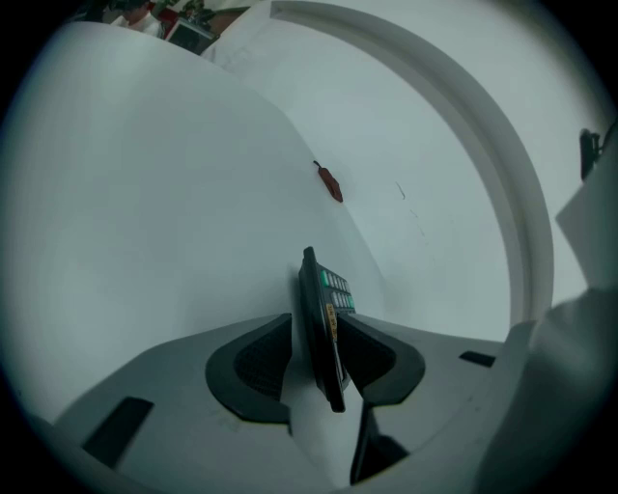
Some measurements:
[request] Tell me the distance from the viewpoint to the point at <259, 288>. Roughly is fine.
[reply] Roughly 13 cm
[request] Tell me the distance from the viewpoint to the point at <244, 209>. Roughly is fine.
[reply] Roughly 16 cm
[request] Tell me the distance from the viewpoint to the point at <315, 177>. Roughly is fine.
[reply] Roughly 46 cm
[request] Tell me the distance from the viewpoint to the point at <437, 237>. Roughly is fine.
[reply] Roughly 45 cm
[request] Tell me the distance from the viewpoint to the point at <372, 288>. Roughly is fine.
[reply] Roughly 41 cm
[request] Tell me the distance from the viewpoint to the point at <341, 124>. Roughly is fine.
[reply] Roughly 53 cm
